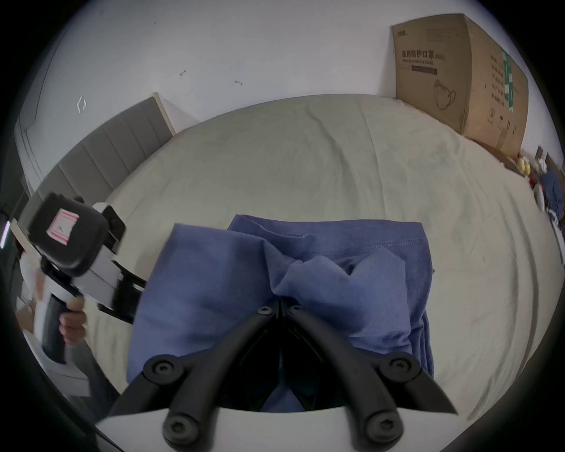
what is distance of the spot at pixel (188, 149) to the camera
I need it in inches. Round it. 18in or so.
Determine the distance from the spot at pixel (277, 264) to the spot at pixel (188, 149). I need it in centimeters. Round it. Best guess: 53cm.
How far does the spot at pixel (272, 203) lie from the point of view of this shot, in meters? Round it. About 0.19m.
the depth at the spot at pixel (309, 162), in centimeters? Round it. It's 23cm away.
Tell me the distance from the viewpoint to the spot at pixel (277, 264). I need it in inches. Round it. Roughly 5in from the viewpoint.
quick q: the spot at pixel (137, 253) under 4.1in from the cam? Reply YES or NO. NO
